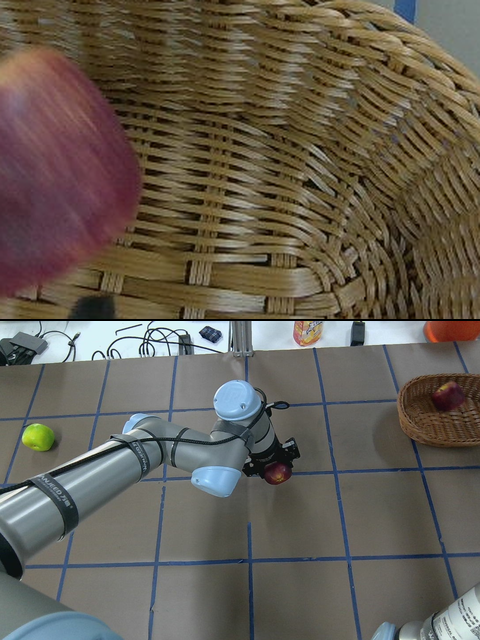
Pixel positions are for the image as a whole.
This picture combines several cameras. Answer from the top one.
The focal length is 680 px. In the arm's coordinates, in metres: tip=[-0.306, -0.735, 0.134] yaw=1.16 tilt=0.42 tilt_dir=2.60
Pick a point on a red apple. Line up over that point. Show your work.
Red apple: at (0, 170)
Spot straight below the gripper: (284, 295)
Gap right in the image ~ -0.094 m
Gap up in the image ~ 0.041 m
Image right, in the arm's axes = (cos(yaw), sin(yaw)) = (cos(1.16), sin(1.16)) = (0.399, 0.917)
Image up, in the arm's axes = (-sin(yaw), cos(yaw)) = (-0.917, 0.399)
Move = gap right * image right + gap up * image up = -0.094 * (0.399, 0.917) + 0.041 * (-0.917, 0.399) = (-0.075, -0.070) m
Goal = tip + move = (-0.306, -0.735) + (-0.075, -0.070) = (-0.381, -0.805) m
Distance to move = sqrt((-0.075)**2 + (-0.070)**2) = 0.103 m
Lined up to begin with (within 0.02 m)? 0.103 >= 0.02, so no
